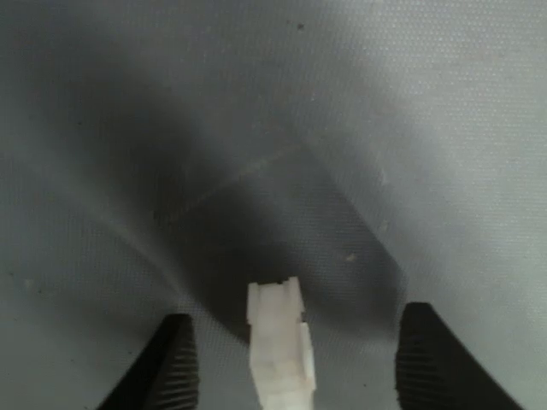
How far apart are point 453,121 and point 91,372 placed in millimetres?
107

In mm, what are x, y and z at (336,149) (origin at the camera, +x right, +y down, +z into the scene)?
(13, -11, 106)

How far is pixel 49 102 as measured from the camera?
10.1 cm

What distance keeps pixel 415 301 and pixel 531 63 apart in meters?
0.058

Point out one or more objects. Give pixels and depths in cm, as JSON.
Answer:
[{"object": "white terminal", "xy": [280, 346], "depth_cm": 10.5}]

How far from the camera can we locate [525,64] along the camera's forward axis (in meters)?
0.098

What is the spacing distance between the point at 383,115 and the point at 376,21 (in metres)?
0.018

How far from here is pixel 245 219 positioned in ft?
0.373

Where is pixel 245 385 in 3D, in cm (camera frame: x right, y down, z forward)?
(-0.7, 4.6, 13.2)

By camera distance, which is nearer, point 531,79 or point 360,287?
point 531,79

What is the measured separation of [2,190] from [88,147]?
0.022m

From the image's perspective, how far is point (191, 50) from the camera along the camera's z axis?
97mm

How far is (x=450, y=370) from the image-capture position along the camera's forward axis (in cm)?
9.5

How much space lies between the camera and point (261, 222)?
0.374 feet

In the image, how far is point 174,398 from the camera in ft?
0.347

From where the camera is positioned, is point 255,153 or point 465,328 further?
point 465,328

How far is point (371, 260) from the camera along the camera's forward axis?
11.9cm
